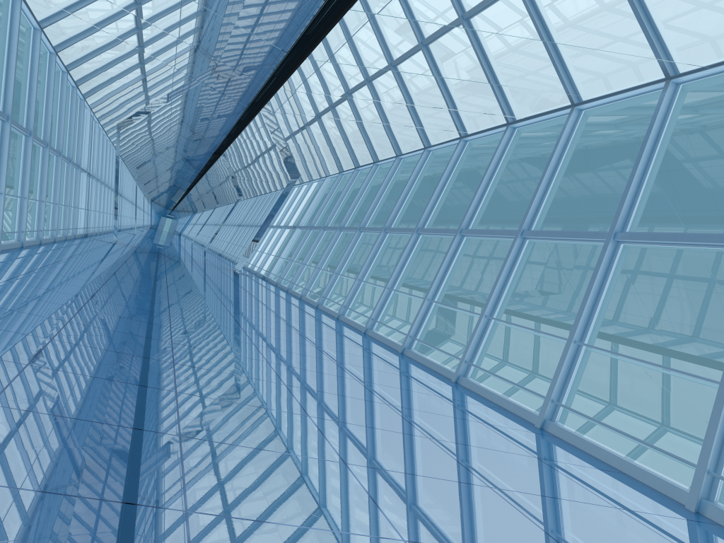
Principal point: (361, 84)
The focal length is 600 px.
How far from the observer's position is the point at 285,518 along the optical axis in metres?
2.68

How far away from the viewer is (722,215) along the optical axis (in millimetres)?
48133

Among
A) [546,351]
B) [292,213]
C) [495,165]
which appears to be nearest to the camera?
[495,165]

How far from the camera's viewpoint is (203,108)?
13.4 m

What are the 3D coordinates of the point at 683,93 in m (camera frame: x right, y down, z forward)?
(27.03, 0.73, 50.35)

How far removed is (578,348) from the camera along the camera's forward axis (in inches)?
265

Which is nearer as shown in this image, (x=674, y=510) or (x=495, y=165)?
(x=674, y=510)

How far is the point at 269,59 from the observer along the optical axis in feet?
27.6

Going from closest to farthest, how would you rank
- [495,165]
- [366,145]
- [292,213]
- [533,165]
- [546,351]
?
[495,165]
[366,145]
[292,213]
[546,351]
[533,165]

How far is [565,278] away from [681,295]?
11674 millimetres

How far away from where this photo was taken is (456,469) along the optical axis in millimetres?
4088

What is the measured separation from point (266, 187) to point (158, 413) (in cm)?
2934

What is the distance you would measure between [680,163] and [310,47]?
4889cm

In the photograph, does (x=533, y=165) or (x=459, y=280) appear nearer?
(x=459, y=280)

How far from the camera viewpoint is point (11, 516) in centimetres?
214

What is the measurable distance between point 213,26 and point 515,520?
647cm

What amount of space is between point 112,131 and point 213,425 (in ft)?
69.2

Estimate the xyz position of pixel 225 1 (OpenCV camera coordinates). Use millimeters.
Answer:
(-1636, -1003, 7157)

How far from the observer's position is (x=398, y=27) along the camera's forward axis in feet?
21.5

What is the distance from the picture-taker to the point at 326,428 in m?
4.32

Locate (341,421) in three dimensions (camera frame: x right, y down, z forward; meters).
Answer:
(-0.16, 2.60, 4.63)

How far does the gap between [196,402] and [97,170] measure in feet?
66.9

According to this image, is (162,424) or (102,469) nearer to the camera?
(102,469)
